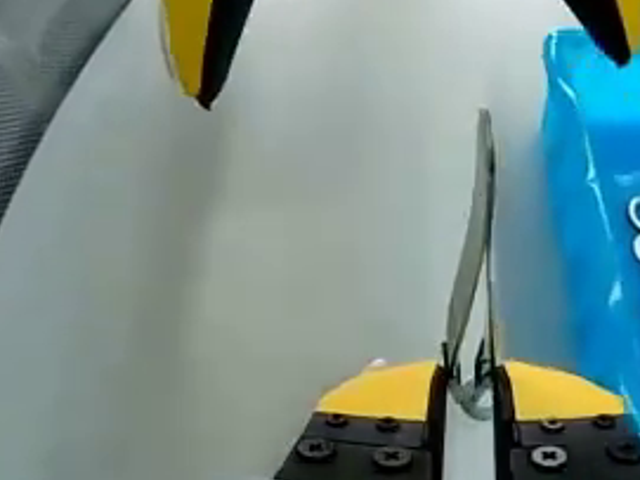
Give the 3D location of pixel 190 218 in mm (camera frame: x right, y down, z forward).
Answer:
(-60, -8, 225)

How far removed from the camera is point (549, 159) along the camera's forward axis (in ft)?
0.64

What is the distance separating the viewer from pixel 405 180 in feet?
0.71

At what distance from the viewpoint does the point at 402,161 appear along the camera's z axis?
222 mm

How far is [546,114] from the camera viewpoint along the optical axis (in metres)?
0.19

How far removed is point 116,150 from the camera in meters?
0.26

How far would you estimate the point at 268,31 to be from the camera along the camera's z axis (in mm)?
292

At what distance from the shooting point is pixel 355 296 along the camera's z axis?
0.19 meters

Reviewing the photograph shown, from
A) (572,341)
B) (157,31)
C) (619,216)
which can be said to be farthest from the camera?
(157,31)

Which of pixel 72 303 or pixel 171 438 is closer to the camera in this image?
pixel 171 438

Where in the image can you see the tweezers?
[475,240]

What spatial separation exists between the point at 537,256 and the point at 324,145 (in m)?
0.11

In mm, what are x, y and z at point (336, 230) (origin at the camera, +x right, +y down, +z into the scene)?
(7, -4, 209)

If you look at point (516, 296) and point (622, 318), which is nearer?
point (622, 318)

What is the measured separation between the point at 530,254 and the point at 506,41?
0.14 meters

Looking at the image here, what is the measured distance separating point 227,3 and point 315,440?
0.09 m

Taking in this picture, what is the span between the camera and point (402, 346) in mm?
179

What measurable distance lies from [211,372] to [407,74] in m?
0.18
